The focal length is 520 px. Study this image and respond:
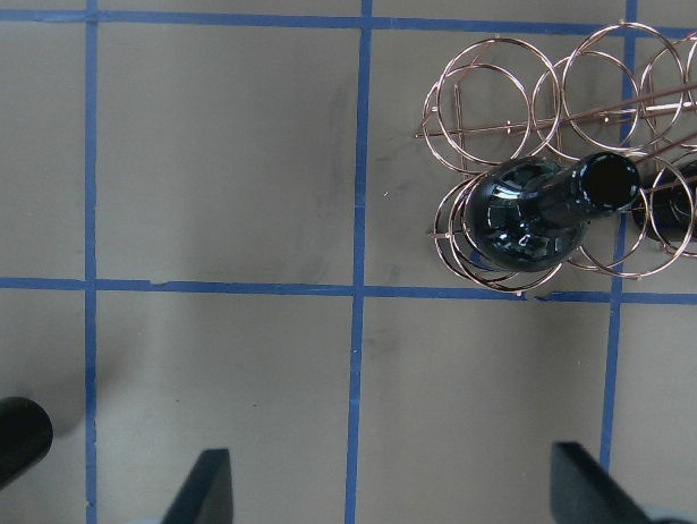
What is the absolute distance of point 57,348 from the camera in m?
0.48

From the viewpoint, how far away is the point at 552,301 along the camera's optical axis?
48.1cm

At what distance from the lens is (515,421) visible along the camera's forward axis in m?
0.49

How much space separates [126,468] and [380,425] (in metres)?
0.24

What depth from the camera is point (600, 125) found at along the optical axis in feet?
1.54

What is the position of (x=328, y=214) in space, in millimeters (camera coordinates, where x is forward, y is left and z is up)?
(476, 19, 43)

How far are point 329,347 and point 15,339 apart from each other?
29.0cm

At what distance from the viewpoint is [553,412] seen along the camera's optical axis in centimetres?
48.8

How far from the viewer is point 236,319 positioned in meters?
0.48

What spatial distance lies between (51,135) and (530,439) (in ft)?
1.71

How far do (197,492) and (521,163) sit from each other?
262 mm

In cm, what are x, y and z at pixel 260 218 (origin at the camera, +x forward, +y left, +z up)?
(47.6, 8.0, 4.0)

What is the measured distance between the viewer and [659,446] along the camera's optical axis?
490 millimetres

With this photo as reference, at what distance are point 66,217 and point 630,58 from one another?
529 millimetres

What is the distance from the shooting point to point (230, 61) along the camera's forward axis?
0.47 m

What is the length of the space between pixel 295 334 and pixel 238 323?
0.05 metres

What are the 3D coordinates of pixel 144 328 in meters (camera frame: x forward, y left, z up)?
(0.483, 0.188, -0.061)

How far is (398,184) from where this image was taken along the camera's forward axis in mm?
474
